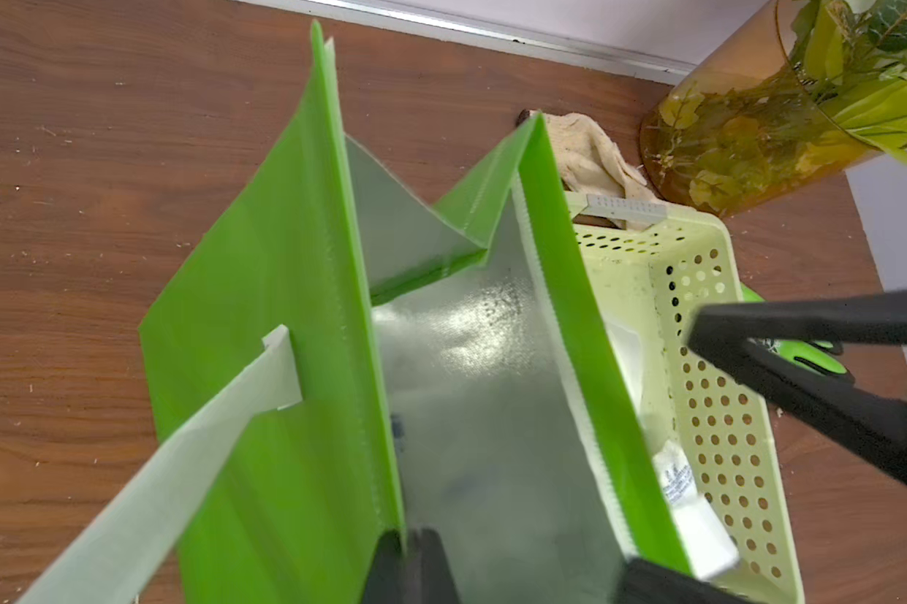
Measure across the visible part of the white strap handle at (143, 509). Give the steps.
Real size: about 1.6 cm
Edges: (121, 489), (177, 541)
Apparent size = sqrt((177 - 121)^2 + (541 - 489)^2) = 76 px
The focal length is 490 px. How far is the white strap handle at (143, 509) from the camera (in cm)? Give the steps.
Distance = focal length * real size / apparent size = 490 * 1.6 / 76 = 10.3 cm
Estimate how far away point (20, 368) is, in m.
0.327
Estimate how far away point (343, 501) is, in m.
0.124
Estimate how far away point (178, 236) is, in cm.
38.2
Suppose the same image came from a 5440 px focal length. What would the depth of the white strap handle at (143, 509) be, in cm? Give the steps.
Distance = focal length * real size / apparent size = 5440 * 1.6 / 76 = 114.5 cm
